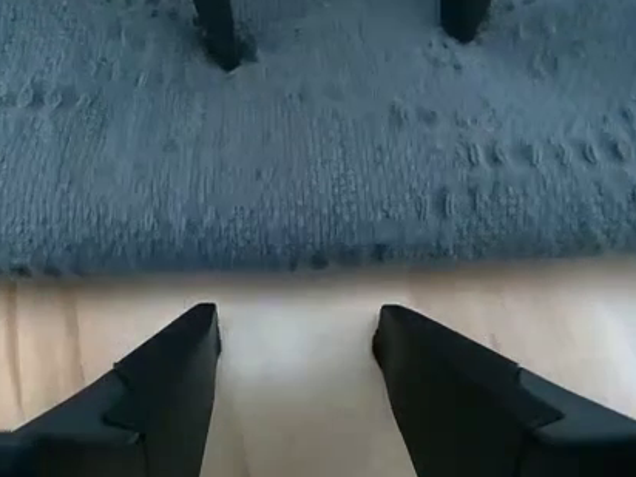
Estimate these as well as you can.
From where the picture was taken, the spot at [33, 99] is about 13 centimetres away.
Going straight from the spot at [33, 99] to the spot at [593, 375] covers 16 centimetres.
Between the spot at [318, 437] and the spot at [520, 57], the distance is 11 centimetres.
